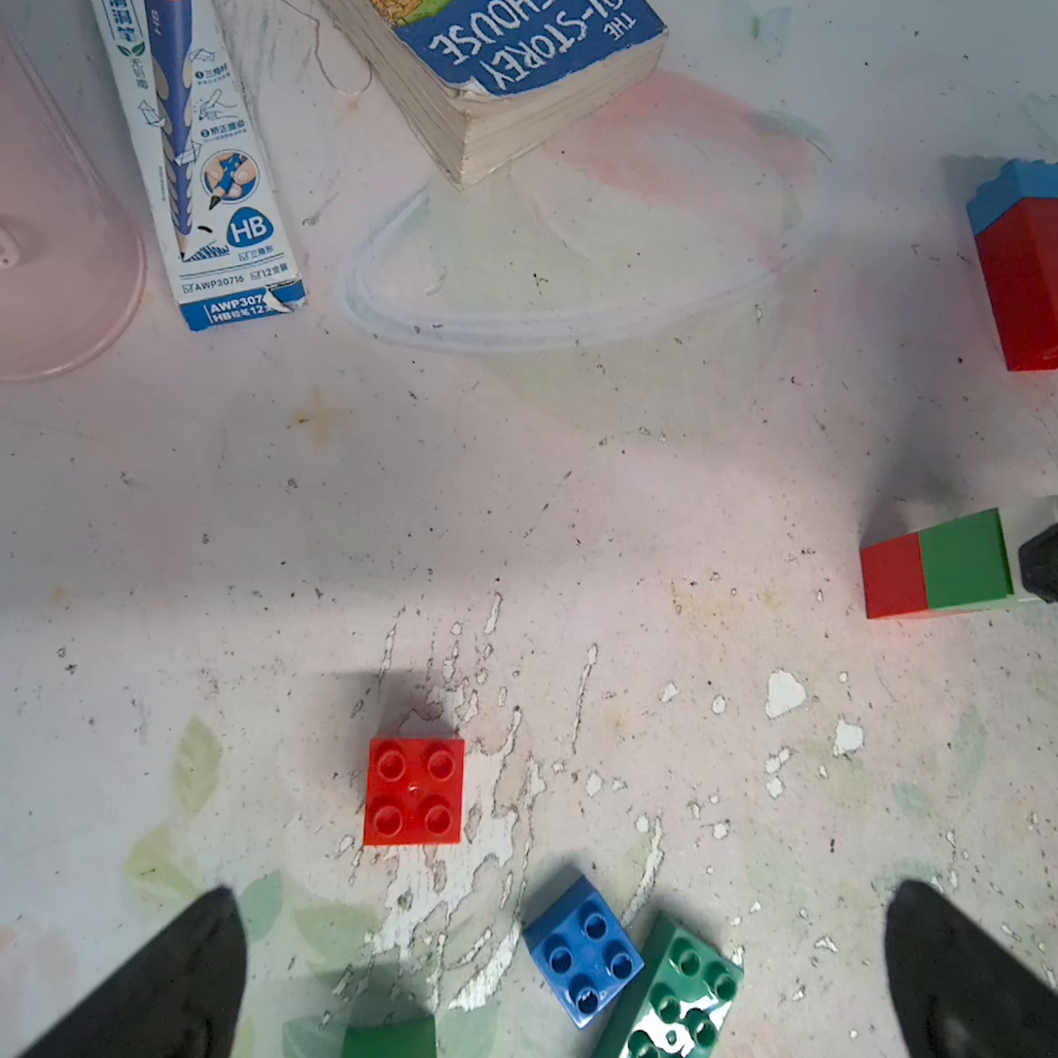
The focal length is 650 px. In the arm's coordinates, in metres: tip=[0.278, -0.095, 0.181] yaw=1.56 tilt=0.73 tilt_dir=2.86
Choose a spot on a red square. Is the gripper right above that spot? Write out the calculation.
Red square: at (413, 793)
Spot straight below the gripper: (463, 763)
Gap right in the picture ≈ -0.019 m
Gap up in the picture ≈ -0.004 m
Picture right, in the arm's axes = (cos(yaw), sin(yaw)) = (cos(1.56), sin(1.56)) = (0.011, 1.000)
Picture up, in the arm's axes = (-sin(yaw), cos(yaw)) = (-1.000, 0.011)
Move = gap right × picture right + gap up × picture up = -0.019 × (0.011, 1.000) + (-0.004) × (-1.000, 0.011) = (0.004, -0.019) m
New position = tip + move = (0.278, -0.095) + (0.004, -0.019) = (0.282, -0.114) m
Length of the move = √(0.004² + (-0.019)²) = 0.019 m
Lined up (within 0.02 m)? 0.019 < 0.02, so yes
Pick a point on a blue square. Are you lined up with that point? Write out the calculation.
Blue square: at (585, 952)
Spot straight below the gripper: (463, 763)
Gap right in the picture ≈ 0.045 m
Gap up in the picture ≈ -0.061 m
Picture right, in the arm's axes = (cos(yaw), sin(yaw)) = (cos(1.56), sin(1.56)) = (0.011, 1.000)
Picture up, in the arm's axes = (-sin(yaw), cos(yaw)) = (-1.000, 0.011)
Move = gap right × picture right + gap up × picture up = 0.045 × (0.011, 1.000) + (-0.061) × (-1.000, 0.011) = (0.061, 0.044) m
New position = tip + move = (0.278, -0.095) + (0.061, 0.044) = (0.339, -0.051) m
Length of the move = √(0.061² + 0.044²) = 0.075 m
Lined up (within 0.02 m)? 0.075 ≥ 0.02, so no
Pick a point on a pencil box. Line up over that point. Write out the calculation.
Pencil box: at (190, 120)
Spot straight below the gripper: (463, 763)
Gap right in the picture ≈ -0.122 m
Gap up in the picture ≈ 0.243 m
Picture right, in the arm's axes = (cos(yaw), sin(yaw)) = (cos(1.56), sin(1.56)) = (0.011, 1.000)
Picture up, in the arm's axes = (-sin(yaw), cos(yaw)) = (-1.000, 0.011)
Move = gap right × picture right + gap up × picture up = -0.122 × (0.011, 1.000) + 0.243 × (-1.000, 0.011) = (-0.244, -0.119) m
New position = tip + move = (0.278, -0.095) + (-0.244, -0.119) = (0.034, -0.214) m
Length of the move = √((-0.244)² + (-0.119)²) = 0.271 m
Already lined up (within 0.02 m)? 0.271 ≥ 0.02, so no
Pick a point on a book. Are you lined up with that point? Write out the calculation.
Book: at (491, 17)
Spot straight below the gripper: (463, 763)
Gap right in the picture ≈ 0.001 m
Gap up in the picture ≈ 0.300 m
Picture right, in the arm's axes = (cos(yaw), sin(yaw)) = (cos(1.56), sin(1.56)) = (0.011, 1.000)
Picture up, in the arm's axes = (-sin(yaw), cos(yaw)) = (-1.000, 0.011)
Move = gap right × picture right + gap up × picture up = 0.001 × (0.011, 1.000) + 0.300 × (-1.000, 0.011) = (-0.300, 0.004) m
New position = tip + move = (0.278, -0.095) + (-0.300, 0.004) = (-0.022, -0.091) m
Length of the move = √((-0.300)² + 0.004²) = 0.300 m
Lined up (within 0.02 m)? 0.300 ≥ 0.02, so no
